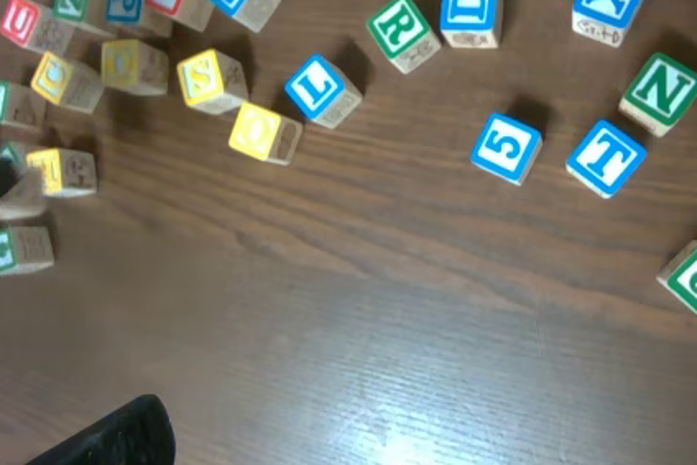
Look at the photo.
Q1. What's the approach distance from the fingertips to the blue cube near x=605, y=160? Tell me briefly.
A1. 19.7 centimeters from the fingertips.

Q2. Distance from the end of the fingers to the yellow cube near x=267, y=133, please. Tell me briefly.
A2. Looks like 27.3 centimeters.

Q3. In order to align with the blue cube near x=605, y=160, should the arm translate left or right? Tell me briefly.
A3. Going by the photo, right.

